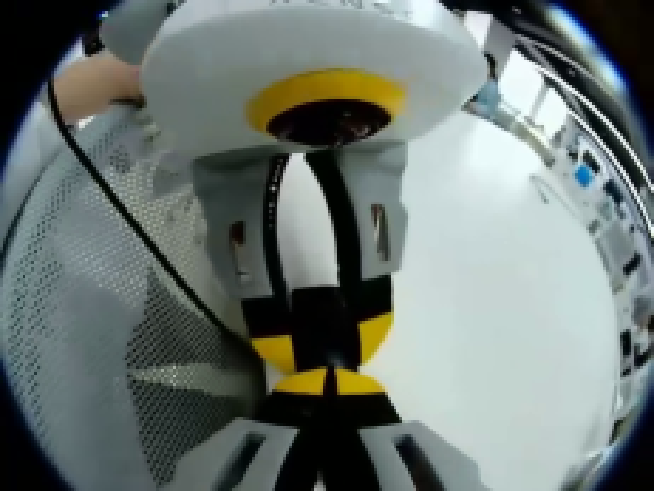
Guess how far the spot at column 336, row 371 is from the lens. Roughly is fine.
0.10 metres
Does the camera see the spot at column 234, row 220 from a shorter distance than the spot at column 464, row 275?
Yes
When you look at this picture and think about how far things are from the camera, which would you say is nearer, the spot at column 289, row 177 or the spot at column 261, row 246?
The spot at column 261, row 246
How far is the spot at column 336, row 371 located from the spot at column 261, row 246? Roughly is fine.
0.07 metres
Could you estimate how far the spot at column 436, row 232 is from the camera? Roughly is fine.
0.20 metres
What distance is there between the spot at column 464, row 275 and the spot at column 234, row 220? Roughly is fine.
0.20 metres
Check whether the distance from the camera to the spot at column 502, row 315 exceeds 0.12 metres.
Yes
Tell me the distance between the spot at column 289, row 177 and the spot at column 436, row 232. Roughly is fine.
0.17 metres
